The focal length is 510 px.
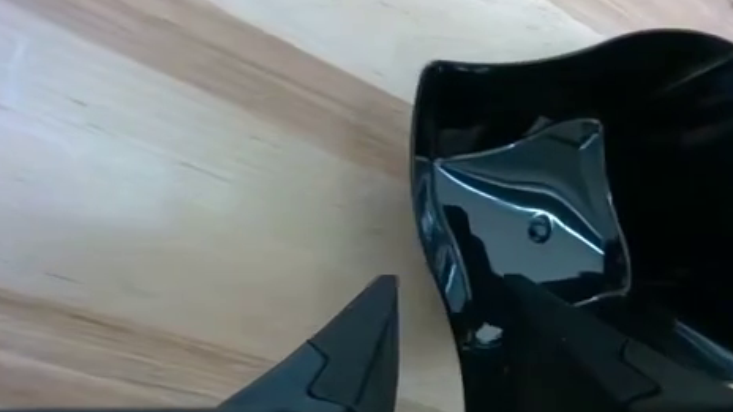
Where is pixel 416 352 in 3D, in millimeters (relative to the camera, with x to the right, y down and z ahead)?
(13, 39, 134)

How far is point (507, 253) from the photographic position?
0.386 feet

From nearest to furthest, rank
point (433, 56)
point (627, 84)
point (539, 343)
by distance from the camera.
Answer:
point (539, 343) → point (627, 84) → point (433, 56)

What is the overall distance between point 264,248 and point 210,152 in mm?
25

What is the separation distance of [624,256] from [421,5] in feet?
0.27

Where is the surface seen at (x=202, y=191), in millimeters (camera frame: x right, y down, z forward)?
(-37, -3, 122)

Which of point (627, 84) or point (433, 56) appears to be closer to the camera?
point (627, 84)

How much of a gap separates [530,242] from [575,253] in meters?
0.01

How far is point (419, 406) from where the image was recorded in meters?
0.14

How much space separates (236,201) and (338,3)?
53mm

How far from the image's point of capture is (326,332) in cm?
7.8

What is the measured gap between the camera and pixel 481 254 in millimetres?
116

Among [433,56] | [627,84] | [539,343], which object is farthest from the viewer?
[433,56]

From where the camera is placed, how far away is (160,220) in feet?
0.40

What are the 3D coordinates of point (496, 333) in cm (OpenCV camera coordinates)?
(2.7, 2.6, 10.2)

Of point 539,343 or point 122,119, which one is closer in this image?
point 539,343

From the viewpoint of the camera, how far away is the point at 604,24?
13.9 centimetres

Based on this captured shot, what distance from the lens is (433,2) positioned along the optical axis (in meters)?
0.13

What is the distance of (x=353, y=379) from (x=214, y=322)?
0.07 m

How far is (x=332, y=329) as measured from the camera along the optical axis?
7.9cm

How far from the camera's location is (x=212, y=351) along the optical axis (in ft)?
0.41

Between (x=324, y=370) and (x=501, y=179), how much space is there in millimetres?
69
